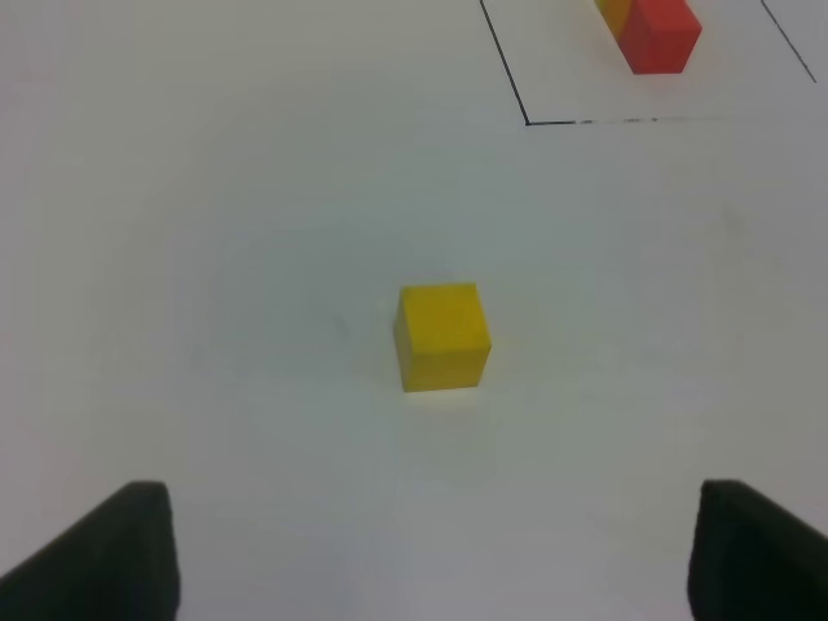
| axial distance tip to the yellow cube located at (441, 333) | 24.0 cm |
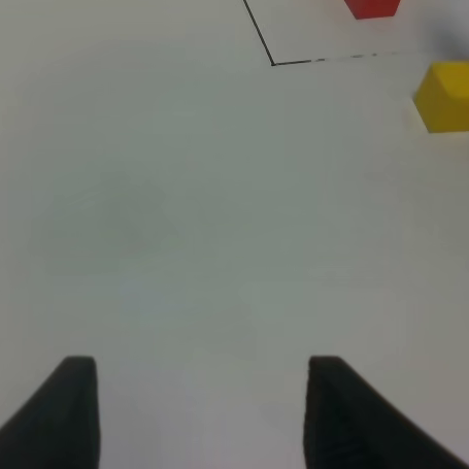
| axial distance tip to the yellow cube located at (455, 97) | 37.1 cm |
